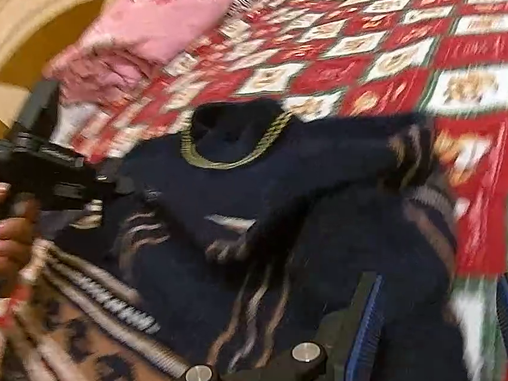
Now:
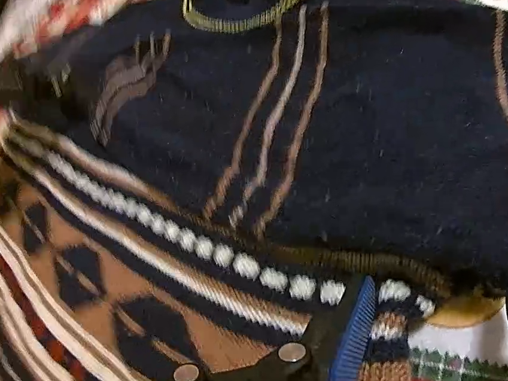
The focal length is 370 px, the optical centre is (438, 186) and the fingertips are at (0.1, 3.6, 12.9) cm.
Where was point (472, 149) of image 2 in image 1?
[410, 261]
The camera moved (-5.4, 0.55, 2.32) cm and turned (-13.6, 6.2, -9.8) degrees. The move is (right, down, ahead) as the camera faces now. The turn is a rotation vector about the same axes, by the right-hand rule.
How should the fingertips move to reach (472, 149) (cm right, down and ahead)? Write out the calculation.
Same point in image 1: (410, 261)
Lens distortion: small
With the camera's turn undone = (410, 261) rotated by (13.6, -6.2, 9.8) degrees = (365, 164)
Disparity in x = 365 - 472 = -107 px
Pixels from centre = 365 - 438 = -73 px
Depth = (focal length * move right - pixels from centre * move ahead) / disparity = (370 * (-5.4) - (-73) * 2.32) / (-107) = (-1998 - (-169.36)) / (-107) = -1828.64 / (-107) = 17.1 cm
Right of the camera = (x - centre x) * depth / focal length = (472 - 438) * 17.1 / 370 = 1.6 cm
Down from the camera = (y - centre y) * depth / focal length = (149 - 186) * 17.1 / 370 = -1.7 cm
Offset = (right, down, depth) - fingertips = (1.6, -1.7, 17.1) - (0.1, 3.6, 12.9) = (1.5, -5.3, 4.2) cm
Would the fingertips close on that exact spot? no
